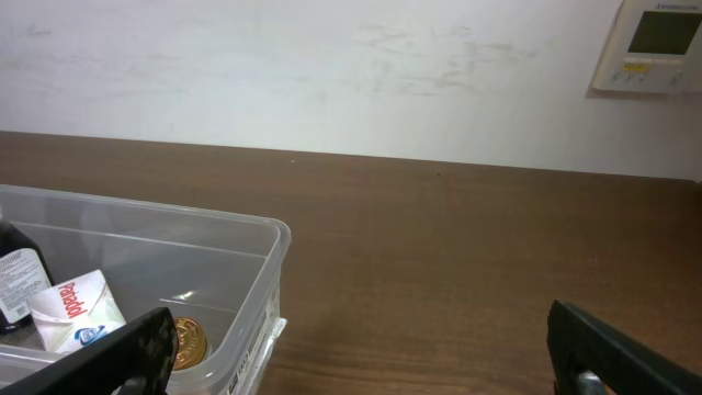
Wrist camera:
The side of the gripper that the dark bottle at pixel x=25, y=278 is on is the left.
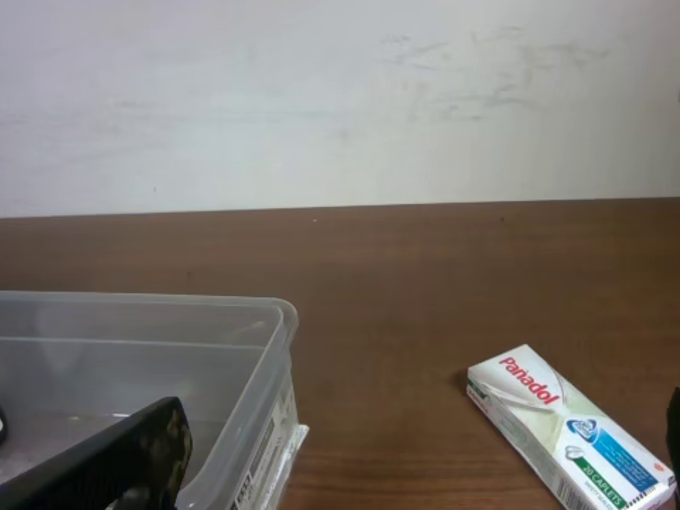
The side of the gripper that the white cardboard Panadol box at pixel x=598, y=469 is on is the right.
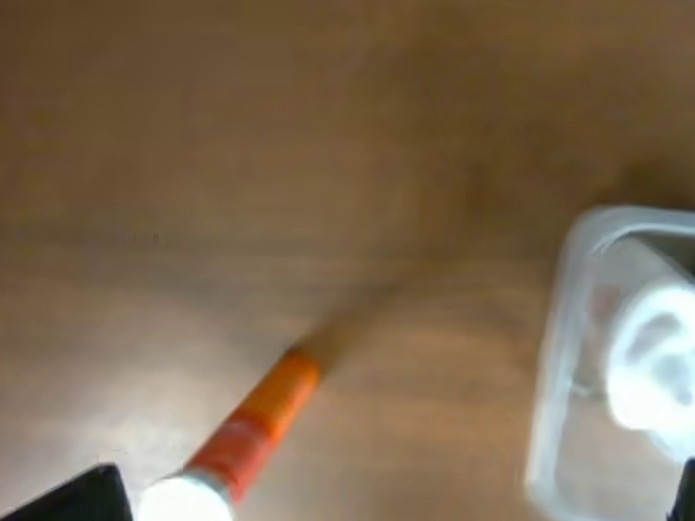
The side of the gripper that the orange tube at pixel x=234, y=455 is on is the left.
